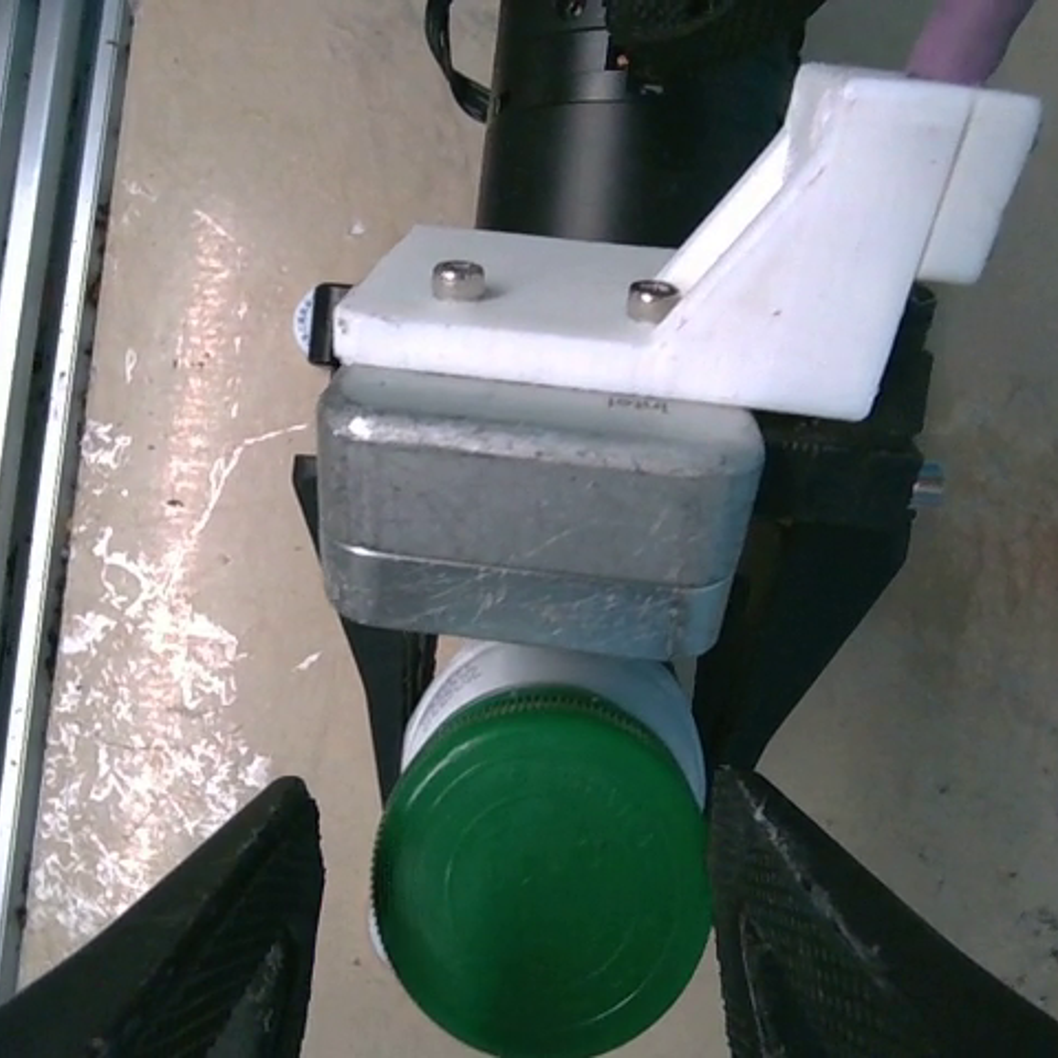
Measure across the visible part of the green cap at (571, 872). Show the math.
Physical size ≈ 3.7 cm
Edges: (373, 872), (704, 872)
Apparent size = 704 - 373 = 331 px
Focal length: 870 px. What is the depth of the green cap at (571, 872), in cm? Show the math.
Depth = focal length · physical size / apparent size = 870 · 3.7 / 331 = 9.7 cm
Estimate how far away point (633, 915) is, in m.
0.093
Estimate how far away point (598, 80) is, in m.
0.142
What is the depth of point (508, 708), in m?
0.098
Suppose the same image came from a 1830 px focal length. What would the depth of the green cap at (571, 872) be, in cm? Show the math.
Depth = focal length · physical size / apparent size = 1830 · 3.7 / 331 = 20.5 cm
